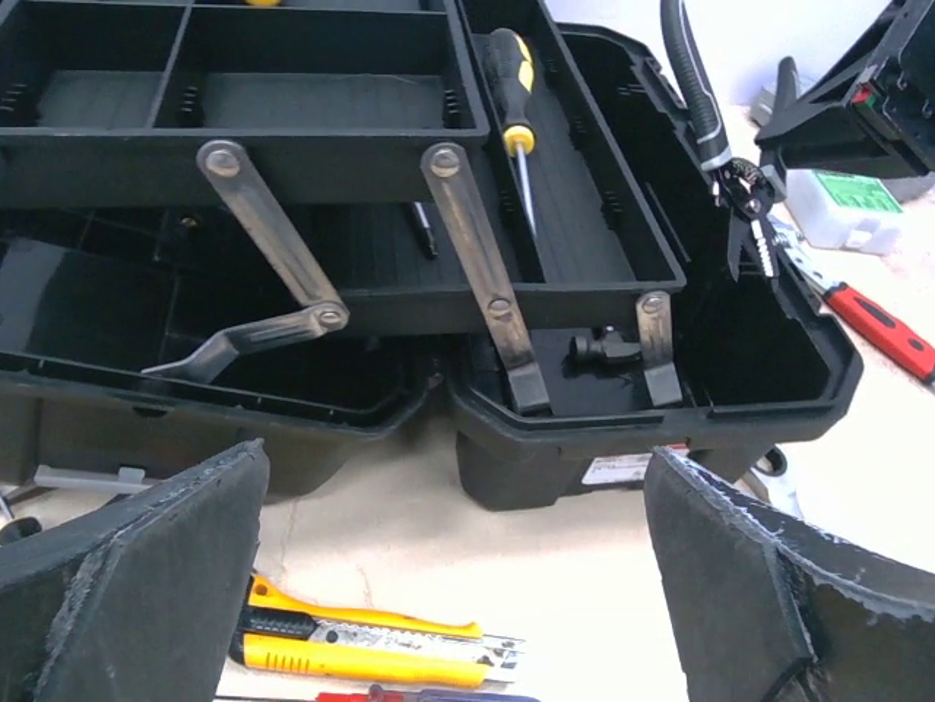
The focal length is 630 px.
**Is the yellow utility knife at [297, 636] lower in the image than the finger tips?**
Yes.

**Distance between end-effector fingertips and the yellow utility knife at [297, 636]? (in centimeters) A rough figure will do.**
Distance is 19 cm.

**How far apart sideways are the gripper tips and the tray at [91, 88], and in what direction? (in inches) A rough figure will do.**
Roughly 5 in left for the tray at [91, 88].

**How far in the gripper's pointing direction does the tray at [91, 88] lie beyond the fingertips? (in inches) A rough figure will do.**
Something like 6 in.

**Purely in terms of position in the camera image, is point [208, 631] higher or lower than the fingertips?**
Point [208, 631] is lower in the camera image.

